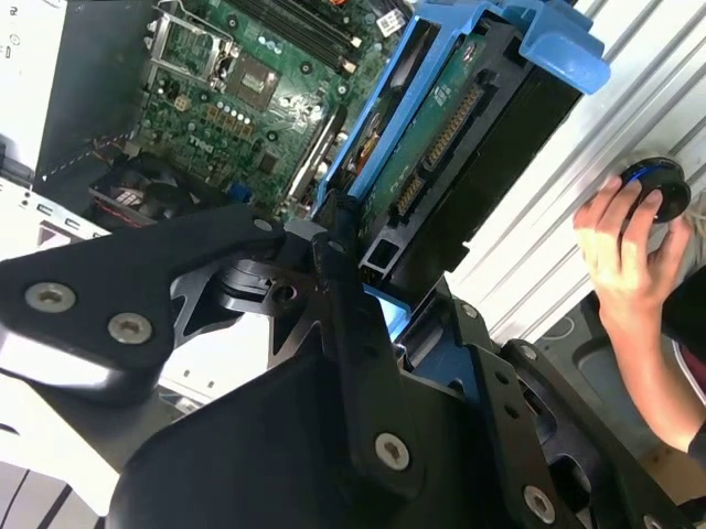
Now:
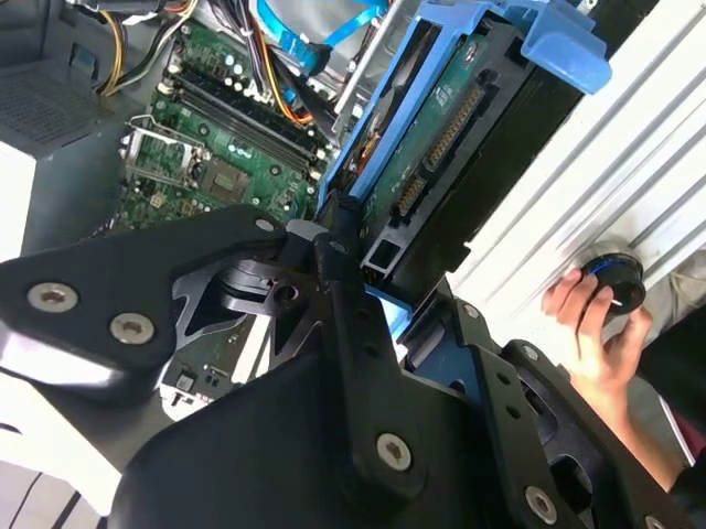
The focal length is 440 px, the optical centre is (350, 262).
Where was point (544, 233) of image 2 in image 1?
[581, 140]
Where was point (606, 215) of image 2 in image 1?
[642, 122]
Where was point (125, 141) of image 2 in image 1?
[151, 27]
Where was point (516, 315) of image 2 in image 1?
[549, 236]
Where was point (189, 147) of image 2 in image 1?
[217, 39]
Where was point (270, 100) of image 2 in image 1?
out of view
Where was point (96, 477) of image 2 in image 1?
on the gripper
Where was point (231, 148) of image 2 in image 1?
[261, 40]
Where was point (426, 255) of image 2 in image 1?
moved
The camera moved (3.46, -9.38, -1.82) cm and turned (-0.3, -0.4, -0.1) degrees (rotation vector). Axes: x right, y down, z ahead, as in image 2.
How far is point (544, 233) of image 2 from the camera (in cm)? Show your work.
In image 1: (581, 140)
Lens distortion: small
Corrected for the turn = (581, 140) rotated by (0.3, 0.4, 0.1) degrees = (585, 137)
Shift in y = 137 - 233 = -96 px
Pixels from centre = 137 - 262 = -125 px
Depth = (focal length × move down - pixels from centre × move ahead) / shift = (440 × (-9.38) - (-125) × (-1.82)) / (-96) = (-4127.2 - 227.5) / (-96) = -4354.7 / (-96) = 45.4 cm
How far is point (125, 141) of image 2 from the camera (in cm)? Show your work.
In image 1: (151, 27)
Lens distortion: small
Corrected for the turn = (151, 27) rotated by (0.3, 0.4, 0.1) degrees = (155, 24)
Shift in y = 24 - 141 = -117 px
Pixels from centre = 24 - 262 = -238 px
Depth = (focal length × move down - pixels from centre × move ahead) / shift = (440 × (-9.38) - (-238) × (-1.82)) / (-117) = (-4127.2 - 433.16) / (-117) = -4560.36 / (-117) = 39.0 cm
